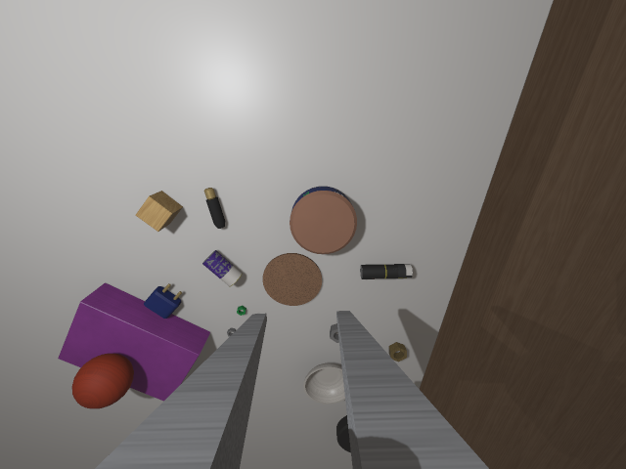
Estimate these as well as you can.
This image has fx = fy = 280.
1. From the camera, how far is the plug seen at (214, 208)?
A: 15.3 cm B: 9.9 cm C: 36.3 cm D: 23.5 cm
C
2. Give the depth of the nut seen at (240, 312) relative to the camera.
A: 43.5 cm B: 19.9 cm
A
3. Along the viewing direction, how far away is the can seen at (323, 220)?
A: 74.0 cm B: 7.7 cm C: 34.8 cm D: 16.4 cm
C
4. Work out how far the block seen at (158, 210) is from the coaster seen at (291, 278).
A: 12.5 cm B: 19.7 cm
B
5. Which is nearest the camera out of the coaster seen at (291, 278) and the block seen at (158, 210)?
A: the block B: the coaster
A
6. How far would I have to move to get from the battery seen at (385, 271) to the surface at (603, 49) in a straight line?
A: 289.0 cm B: 132.5 cm
B
7. I want to know how far the surface at (107, 67) is from the camera.
A: 15.0 cm B: 67.8 cm C: 31.8 cm
C
8. Camera-to-battery seen at (385, 271) range?
A: 21.8 cm B: 39.2 cm
B
